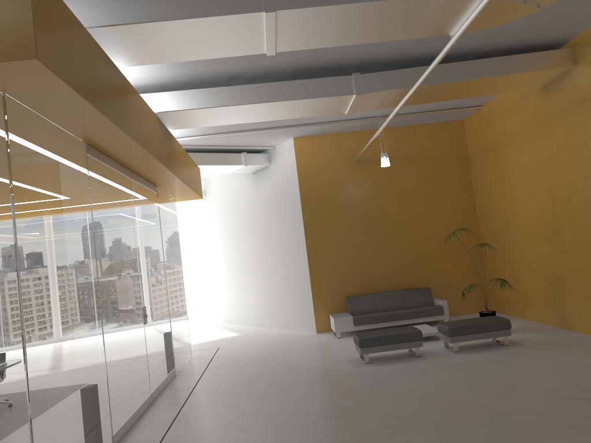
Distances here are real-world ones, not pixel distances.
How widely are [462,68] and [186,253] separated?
12.7 metres

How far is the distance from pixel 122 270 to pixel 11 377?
108 inches

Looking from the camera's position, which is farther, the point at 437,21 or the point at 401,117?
the point at 401,117

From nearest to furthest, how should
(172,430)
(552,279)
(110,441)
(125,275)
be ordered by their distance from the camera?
(110,441)
(172,430)
(125,275)
(552,279)

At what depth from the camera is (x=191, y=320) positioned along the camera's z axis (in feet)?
58.3

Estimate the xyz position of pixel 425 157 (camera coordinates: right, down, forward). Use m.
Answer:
(3.03, -1.48, 11.91)

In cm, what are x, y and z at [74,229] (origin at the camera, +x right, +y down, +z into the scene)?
(-216, 8, 500)

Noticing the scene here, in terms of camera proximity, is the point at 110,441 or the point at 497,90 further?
the point at 497,90

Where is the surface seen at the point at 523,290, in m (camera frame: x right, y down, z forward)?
(4.48, 1.35, 10.05)

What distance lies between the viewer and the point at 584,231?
7.89 metres

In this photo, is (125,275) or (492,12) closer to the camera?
(492,12)

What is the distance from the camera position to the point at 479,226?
11.8 metres

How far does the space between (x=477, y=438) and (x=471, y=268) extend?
25.3ft

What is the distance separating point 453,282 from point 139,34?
9061mm

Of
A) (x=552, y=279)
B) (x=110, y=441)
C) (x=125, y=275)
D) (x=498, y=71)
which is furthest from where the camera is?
(x=552, y=279)

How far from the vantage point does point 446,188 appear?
468 inches

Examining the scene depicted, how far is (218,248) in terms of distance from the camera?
15.7m

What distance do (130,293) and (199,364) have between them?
3333 mm

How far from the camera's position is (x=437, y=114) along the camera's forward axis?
11.2m

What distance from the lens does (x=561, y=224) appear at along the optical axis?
8493 mm

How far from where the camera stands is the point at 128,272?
6.74 metres

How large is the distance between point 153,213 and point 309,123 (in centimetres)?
392

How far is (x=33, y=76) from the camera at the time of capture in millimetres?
3687
